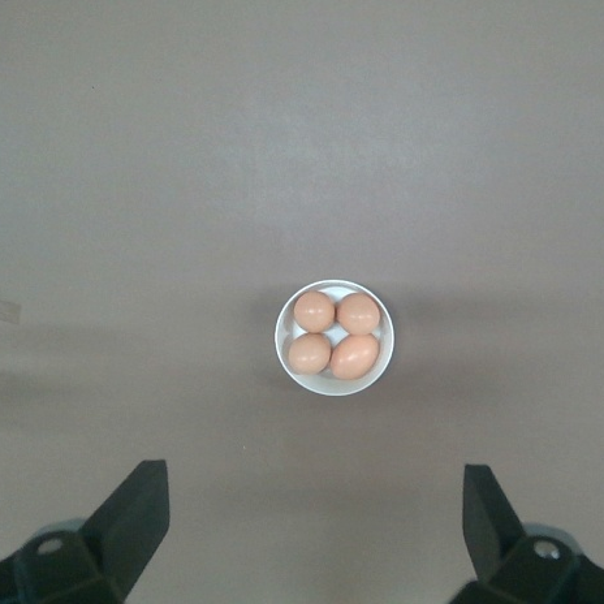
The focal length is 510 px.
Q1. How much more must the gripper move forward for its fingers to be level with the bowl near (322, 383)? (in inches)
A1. approx. 13.6 inches

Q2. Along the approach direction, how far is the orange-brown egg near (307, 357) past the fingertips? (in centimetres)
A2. approx. 33.1 centimetres

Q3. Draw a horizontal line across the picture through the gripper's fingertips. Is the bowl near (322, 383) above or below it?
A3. above

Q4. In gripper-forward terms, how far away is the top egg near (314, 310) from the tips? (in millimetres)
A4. approx. 332 millimetres

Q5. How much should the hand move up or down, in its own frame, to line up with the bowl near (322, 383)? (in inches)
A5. down: 2.8 inches

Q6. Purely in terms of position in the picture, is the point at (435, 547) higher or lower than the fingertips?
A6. lower

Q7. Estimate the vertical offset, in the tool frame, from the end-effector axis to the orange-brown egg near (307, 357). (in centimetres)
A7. down: 4.1 centimetres

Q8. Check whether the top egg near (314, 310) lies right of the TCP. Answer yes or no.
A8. no

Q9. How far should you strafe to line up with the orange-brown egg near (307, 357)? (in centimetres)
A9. left: 3.1 centimetres

